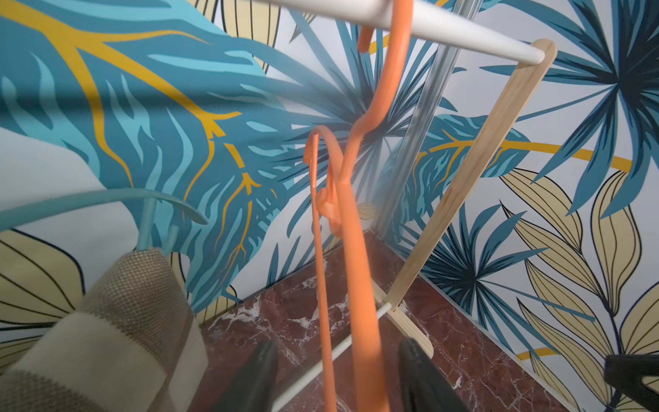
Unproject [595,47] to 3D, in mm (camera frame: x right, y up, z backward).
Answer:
(386, 216, -349)

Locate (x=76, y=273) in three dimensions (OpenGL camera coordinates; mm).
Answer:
(-265, -67, -266)

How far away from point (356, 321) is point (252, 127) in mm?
282

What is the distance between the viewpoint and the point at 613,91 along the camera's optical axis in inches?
13.65

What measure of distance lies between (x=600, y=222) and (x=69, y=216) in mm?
704

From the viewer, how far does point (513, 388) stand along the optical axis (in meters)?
0.45

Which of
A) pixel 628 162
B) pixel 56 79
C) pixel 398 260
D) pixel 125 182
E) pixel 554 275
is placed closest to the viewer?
pixel 56 79

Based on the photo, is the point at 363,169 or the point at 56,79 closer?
the point at 56,79

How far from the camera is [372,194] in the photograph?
0.64 metres

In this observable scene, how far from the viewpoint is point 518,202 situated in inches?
18.55

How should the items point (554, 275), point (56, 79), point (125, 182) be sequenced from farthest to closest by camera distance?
point (554, 275) → point (125, 182) → point (56, 79)

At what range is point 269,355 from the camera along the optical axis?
8.4cm

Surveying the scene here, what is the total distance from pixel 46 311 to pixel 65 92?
0.22 meters

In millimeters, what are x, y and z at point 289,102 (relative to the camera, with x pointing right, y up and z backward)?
(-53, 130, -334)

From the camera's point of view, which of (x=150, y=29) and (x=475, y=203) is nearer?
(x=150, y=29)

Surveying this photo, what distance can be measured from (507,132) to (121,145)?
407 mm

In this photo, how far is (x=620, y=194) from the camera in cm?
36.7

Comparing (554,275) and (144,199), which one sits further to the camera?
(554,275)

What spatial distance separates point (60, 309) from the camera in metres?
0.27

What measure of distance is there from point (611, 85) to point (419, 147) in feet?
1.02

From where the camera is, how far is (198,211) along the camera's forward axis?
1.067 ft

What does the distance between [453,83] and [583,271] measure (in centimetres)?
40.4

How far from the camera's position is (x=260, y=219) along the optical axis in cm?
40.9
